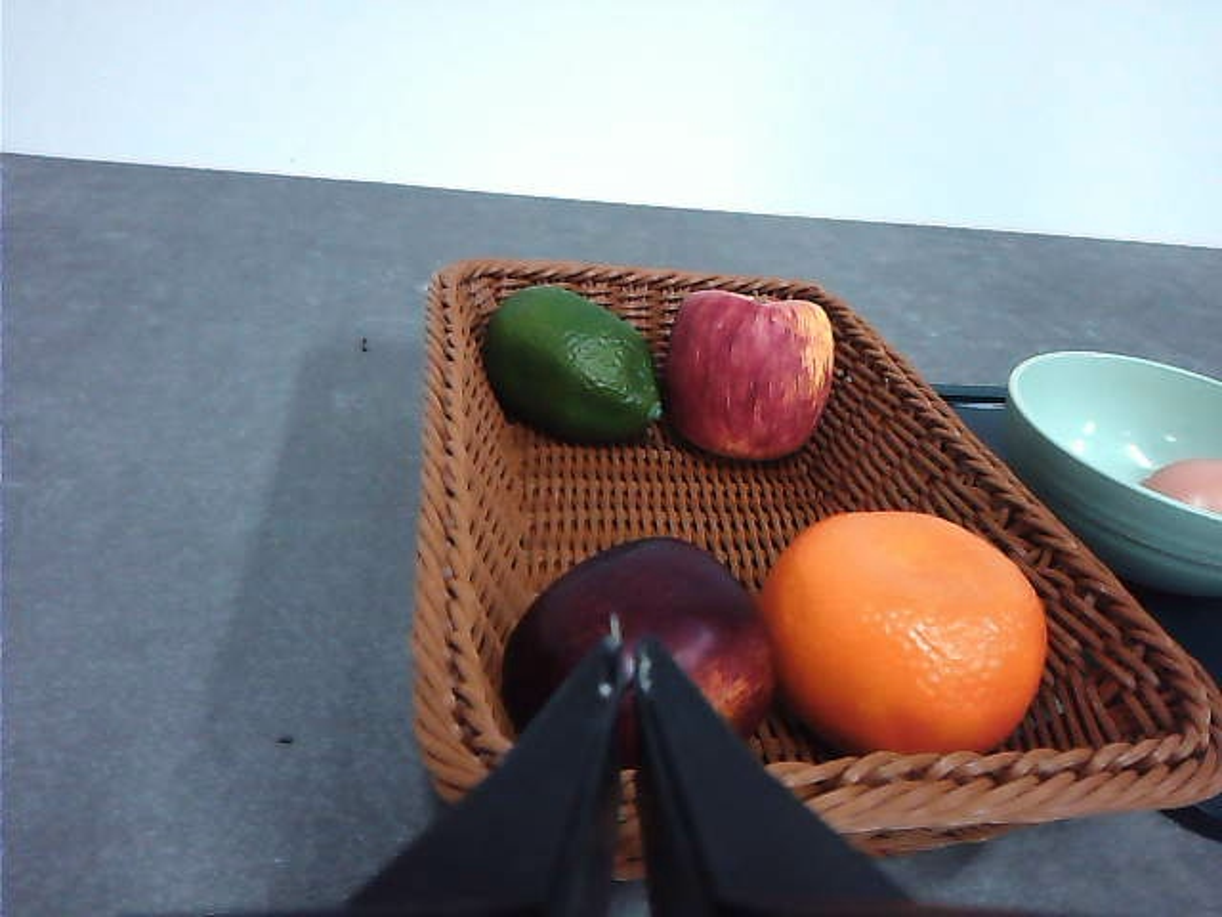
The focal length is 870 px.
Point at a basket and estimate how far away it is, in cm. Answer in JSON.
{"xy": [478, 554], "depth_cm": 23.7}
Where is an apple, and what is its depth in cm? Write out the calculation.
Pixel: (751, 373)
Edges: (665, 367), (832, 387)
Span in the image = √((832 - 665)² + (387 - 367)²) = 168 px
Real span ≈ 6.9 cm
Distance from the camera = focal length × real span / span in the image = 870 × 6.9 / 168 = 35.7 cm
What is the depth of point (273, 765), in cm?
23.8
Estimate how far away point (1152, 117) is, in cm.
76.4
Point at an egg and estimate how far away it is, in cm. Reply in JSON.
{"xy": [1190, 482], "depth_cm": 36.5}
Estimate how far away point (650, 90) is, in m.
0.673
